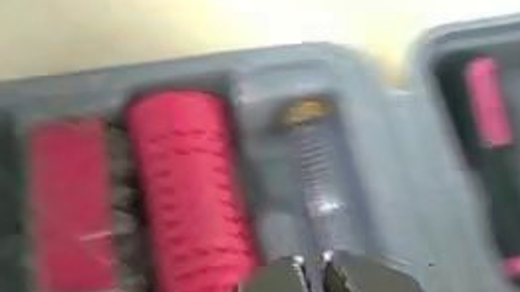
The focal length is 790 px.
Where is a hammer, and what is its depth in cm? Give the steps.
Position in the image: (191, 193)
Endpoints: (151, 249), (249, 233)
Apparent size = sqrt((249 - 151)**2 + (249 - 233)**2) = 99 px
Physical size ~ 2.1 cm
Distance from the camera = focal length * physical size / apparent size = 790 * 2.1 / 99 = 16.8 cm
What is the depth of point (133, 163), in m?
0.18
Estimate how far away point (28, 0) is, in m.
0.23
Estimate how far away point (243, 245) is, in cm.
16.8
